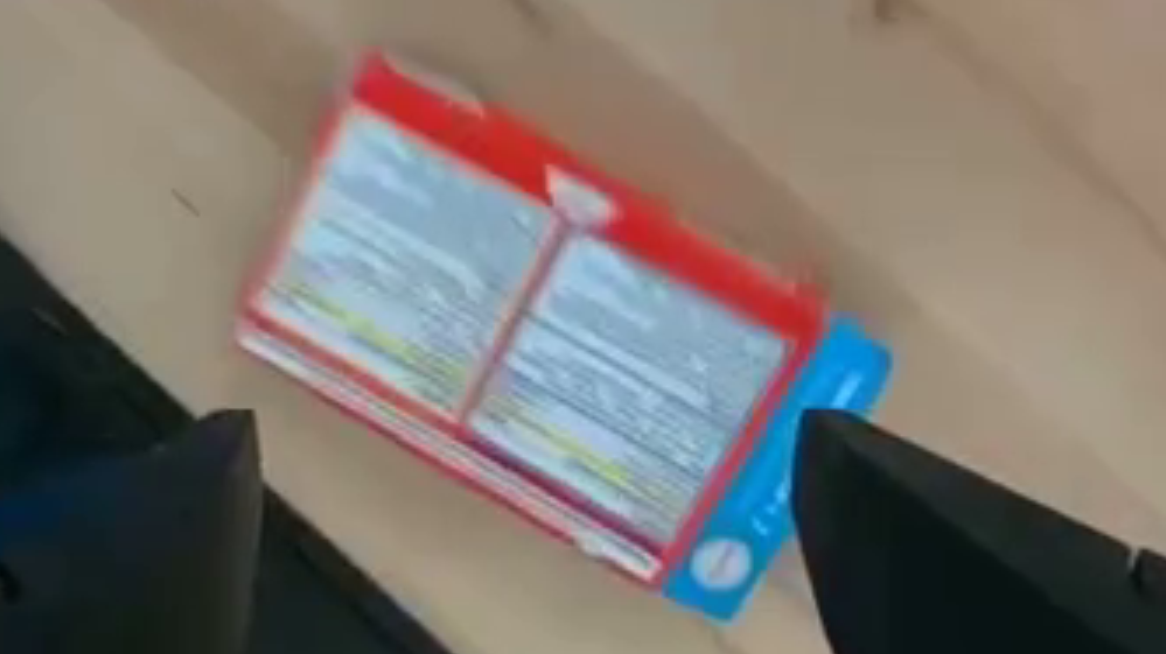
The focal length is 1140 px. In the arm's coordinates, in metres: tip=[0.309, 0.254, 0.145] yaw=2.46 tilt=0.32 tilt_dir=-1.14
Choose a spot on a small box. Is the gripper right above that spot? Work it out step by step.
Small box: pixel (495, 302)
Where the gripper would land: (687, 236)
Gap right in the image ≈ -0.039 m
Gap up in the image ≈ -0.017 m
Image right, in the arm's axes = (cos(yaw), sin(yaw)) = (cos(2.46), sin(2.46)) = (-0.777, 0.630)
Image up, in the arm's axes = (-sin(yaw), cos(yaw)) = (-0.630, -0.777)
Move = gap right · image right + gap up · image up = -0.039 · (-0.777, 0.630) + (-0.017) · (-0.630, -0.777) = (0.041, -0.011) m
New position = tip + move = (0.309, 0.254) + (0.041, -0.011) = (0.350, 0.243) m
Distance to move = √(0.041² + (-0.011)²) = 0.042 m
Lined up (within 0.02 m)? 0.042 ≥ 0.02, so no
